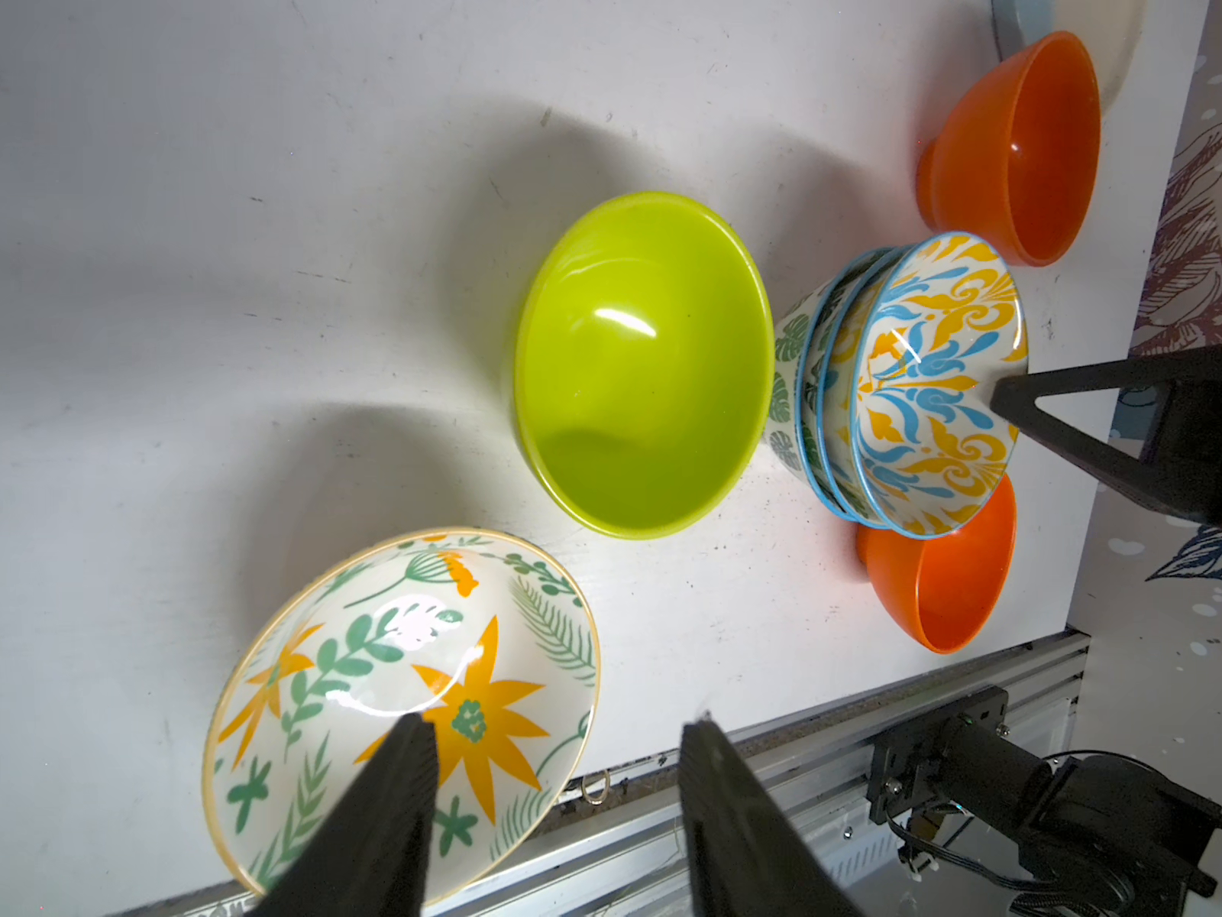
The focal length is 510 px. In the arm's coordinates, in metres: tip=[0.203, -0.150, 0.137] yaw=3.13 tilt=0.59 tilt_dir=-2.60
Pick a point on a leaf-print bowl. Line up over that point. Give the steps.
Leaf-print bowl: pixel (447, 625)
Going straight down, the gripper lands at: (419, 550)
Gap right in the picture ≈ 0.011 m
Gap up in the picture ≈ -0.035 m
Picture right, in the arm's axes = (cos(yaw), sin(yaw)) = (cos(3.13), sin(3.13)) = (-1.000, 0.012)
Picture up, in the arm's axes = (-sin(yaw), cos(yaw)) = (-0.012, -1.000)
Move = gap right · picture right + gap up · picture up = 0.011 · (-1.000, 0.012) + (-0.035) · (-0.012, -1.000) = (-0.011, 0.035) m
Goal = tip + move = (0.203, -0.150) + (-0.011, 0.035) = (0.192, -0.115) m
Length of the move = √((-0.011)² + 0.035²) = 0.037 m
Lined up before moving (within 0.02 m)? 0.037 ≥ 0.02, so no
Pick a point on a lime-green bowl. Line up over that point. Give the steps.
Lime-green bowl: pixel (645, 345)
Going straight down, the gripper lands at: (419, 550)
Gap right in the picture ≈ 0.098 m
Gap up in the picture ≈ 0.069 m
Picture right, in the arm's axes = (cos(yaw), sin(yaw)) = (cos(3.13), sin(3.13)) = (-1.000, 0.012)
Picture up, in the arm's axes = (-sin(yaw), cos(yaw)) = (-0.012, -1.000)
Move = gap right · picture right + gap up · picture up = 0.098 · (-1.000, 0.012) + 0.069 · (-0.012, -1.000) = (-0.099, -0.068) m
Goal = tip + move = (0.203, -0.150) + (-0.099, -0.068) = (0.104, -0.218) m
Length of the move = √((-0.099)² + (-0.068)²) = 0.120 m
Lined up before moving (within 0.02 m)? 0.120 ≥ 0.02, so no
